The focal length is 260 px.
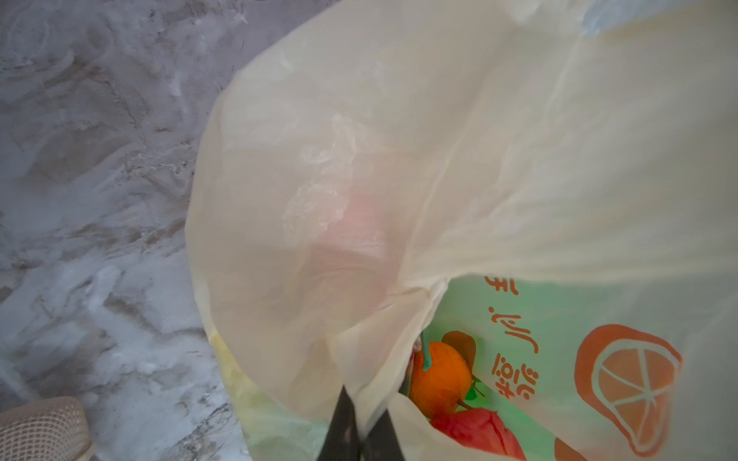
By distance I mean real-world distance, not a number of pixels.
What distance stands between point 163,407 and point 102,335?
0.065 meters

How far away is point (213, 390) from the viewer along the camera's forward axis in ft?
0.682

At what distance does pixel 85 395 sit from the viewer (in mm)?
174

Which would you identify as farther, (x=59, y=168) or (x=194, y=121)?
(x=194, y=121)

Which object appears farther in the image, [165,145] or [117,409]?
[165,145]

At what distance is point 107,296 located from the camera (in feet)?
0.611

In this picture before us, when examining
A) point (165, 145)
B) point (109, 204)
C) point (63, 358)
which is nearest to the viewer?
point (63, 358)

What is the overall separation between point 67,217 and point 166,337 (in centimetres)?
10.4

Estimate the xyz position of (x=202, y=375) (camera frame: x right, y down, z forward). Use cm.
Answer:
(-13.0, 9.9, 20.6)

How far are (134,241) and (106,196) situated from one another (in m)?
0.037

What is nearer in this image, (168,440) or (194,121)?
(168,440)

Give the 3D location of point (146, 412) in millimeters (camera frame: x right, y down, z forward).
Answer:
(-159, 115, 187)

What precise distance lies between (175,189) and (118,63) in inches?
4.10

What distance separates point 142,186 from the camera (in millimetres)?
205

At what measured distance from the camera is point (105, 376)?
180mm

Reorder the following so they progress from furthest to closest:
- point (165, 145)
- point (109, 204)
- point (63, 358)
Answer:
point (165, 145) → point (109, 204) → point (63, 358)

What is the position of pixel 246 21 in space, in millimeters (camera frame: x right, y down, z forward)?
(-121, -214, 266)

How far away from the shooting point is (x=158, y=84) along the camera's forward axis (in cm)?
22.0

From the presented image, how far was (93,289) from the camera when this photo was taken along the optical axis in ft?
0.601

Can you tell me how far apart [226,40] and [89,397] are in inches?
11.74

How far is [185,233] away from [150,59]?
0.144 metres

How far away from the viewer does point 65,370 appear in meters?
0.171

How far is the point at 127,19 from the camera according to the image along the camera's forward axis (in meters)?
0.217
